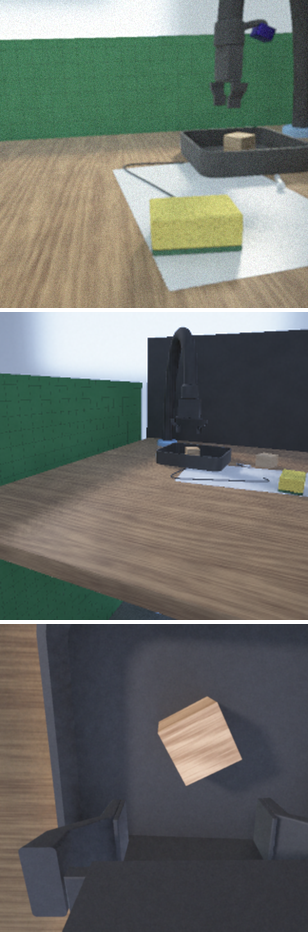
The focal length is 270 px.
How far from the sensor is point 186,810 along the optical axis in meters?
0.242

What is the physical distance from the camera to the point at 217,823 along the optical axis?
24.6 cm

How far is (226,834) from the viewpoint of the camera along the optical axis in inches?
9.82

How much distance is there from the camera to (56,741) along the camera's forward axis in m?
0.183

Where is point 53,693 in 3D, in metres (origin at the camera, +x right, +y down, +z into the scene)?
(-0.062, -0.052, 0.174)

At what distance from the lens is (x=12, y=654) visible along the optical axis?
0.670ft

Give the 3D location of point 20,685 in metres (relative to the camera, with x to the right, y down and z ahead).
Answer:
(-0.100, -0.070, 0.212)

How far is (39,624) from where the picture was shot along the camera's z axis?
158 mm

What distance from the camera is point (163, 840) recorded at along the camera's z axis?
247 millimetres

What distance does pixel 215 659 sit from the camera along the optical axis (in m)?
0.197

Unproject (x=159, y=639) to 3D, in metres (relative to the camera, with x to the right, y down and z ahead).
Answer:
(0.004, -0.097, 0.193)

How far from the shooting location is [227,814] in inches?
9.53
